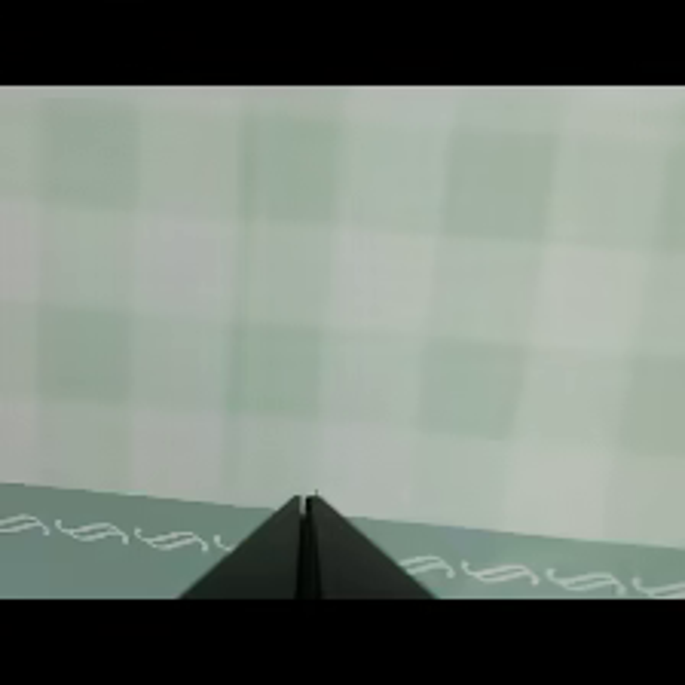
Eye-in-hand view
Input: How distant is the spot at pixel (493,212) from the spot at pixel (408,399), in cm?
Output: 8.2 cm
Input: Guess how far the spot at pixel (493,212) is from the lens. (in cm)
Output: 27.7 cm
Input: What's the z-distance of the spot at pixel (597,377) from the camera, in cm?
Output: 28.6 cm
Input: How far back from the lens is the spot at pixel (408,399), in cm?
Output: 29.5 cm
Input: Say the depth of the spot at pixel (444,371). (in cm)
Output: 29.1 cm
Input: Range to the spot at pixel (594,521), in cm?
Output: 30.0 cm
